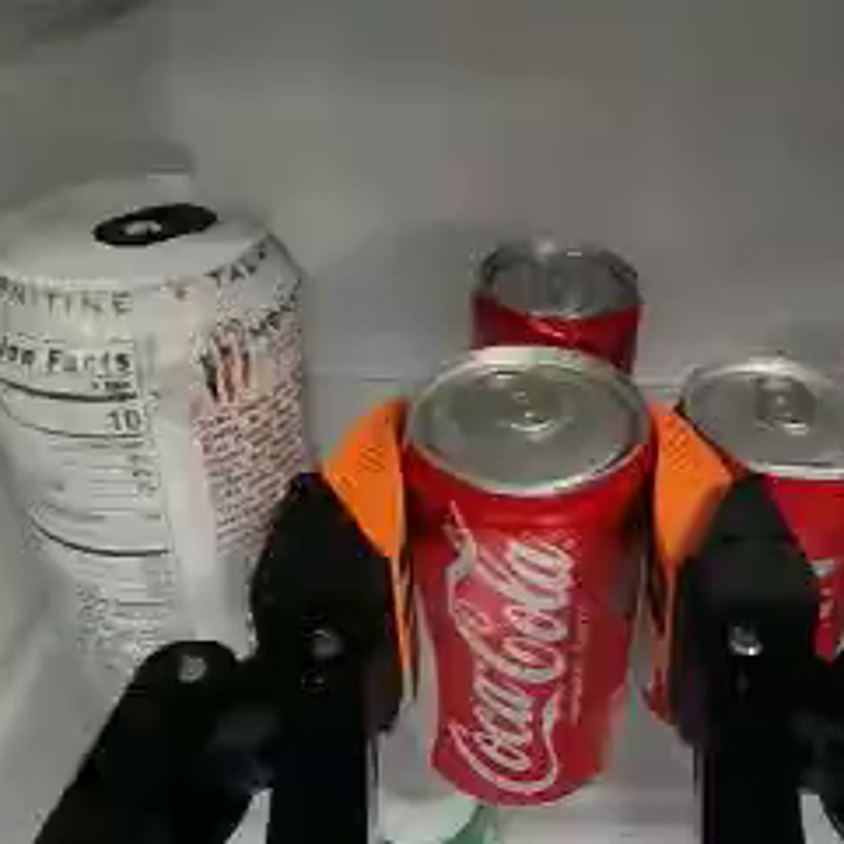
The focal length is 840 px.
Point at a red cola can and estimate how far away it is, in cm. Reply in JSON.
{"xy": [534, 436], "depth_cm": 14.5}
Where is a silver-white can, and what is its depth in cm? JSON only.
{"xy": [134, 309], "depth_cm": 15.6}
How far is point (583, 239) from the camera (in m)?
0.415
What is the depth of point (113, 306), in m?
0.155
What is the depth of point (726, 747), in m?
0.111
